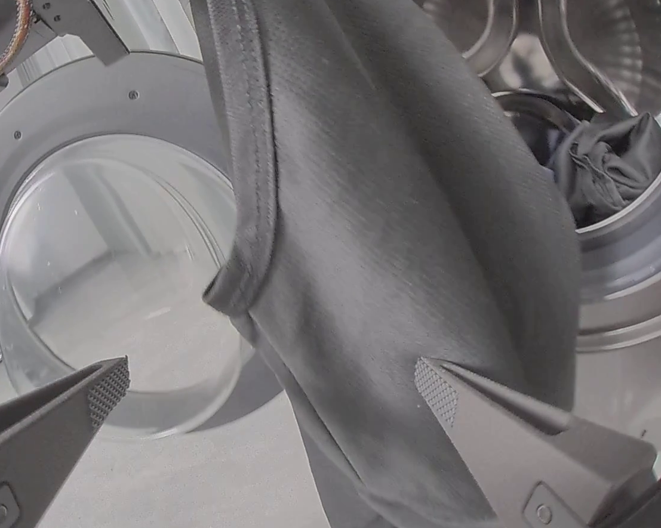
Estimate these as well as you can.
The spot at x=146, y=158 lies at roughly 0.233m from the camera.
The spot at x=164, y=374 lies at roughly 0.323m from the camera.
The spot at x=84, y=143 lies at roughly 0.209m from the camera.
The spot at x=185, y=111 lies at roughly 0.228m from the camera.
